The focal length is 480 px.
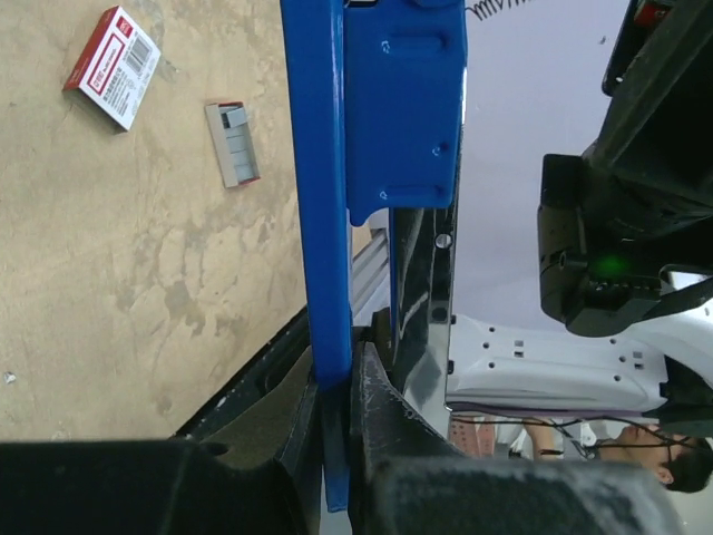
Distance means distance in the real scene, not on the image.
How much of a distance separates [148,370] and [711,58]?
0.329 metres

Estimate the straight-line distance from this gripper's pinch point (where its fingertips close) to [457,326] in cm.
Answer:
31.0

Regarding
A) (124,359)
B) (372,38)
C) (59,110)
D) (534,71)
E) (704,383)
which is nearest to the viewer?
(372,38)

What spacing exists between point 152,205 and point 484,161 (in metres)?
0.471

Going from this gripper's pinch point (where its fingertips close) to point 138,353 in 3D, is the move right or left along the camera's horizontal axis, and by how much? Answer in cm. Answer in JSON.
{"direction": "left", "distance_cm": 13.9}

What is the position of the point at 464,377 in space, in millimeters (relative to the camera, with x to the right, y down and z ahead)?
(98, 100, 431)

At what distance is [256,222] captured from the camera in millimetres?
450

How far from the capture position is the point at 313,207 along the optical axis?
3.55 inches

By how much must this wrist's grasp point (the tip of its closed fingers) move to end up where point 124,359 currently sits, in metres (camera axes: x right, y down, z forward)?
(-0.143, 0.032, 0.156)

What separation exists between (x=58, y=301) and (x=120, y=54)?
0.504 ft

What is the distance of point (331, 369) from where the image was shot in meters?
0.107

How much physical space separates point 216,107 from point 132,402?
0.230 meters

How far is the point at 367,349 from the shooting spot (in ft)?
0.421

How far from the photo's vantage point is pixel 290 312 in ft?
1.625

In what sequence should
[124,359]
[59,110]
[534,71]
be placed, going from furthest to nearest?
[534,71] → [124,359] → [59,110]

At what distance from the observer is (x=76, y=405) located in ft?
0.891

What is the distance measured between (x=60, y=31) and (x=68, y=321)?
0.165 metres

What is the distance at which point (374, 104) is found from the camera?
8.5cm

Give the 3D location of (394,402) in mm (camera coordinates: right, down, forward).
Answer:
(8, 27, 94)

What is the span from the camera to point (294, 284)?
50.8 centimetres

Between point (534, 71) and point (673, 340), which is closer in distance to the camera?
point (673, 340)

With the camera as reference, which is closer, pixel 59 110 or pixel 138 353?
pixel 59 110

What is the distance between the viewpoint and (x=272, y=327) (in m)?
0.465

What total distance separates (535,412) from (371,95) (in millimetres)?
448

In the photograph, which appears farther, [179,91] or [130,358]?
[179,91]

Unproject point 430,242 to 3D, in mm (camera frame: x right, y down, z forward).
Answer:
(17, -6, 113)

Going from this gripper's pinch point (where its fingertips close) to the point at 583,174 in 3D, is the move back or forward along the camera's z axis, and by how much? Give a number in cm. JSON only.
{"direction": "forward", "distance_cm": 8.2}
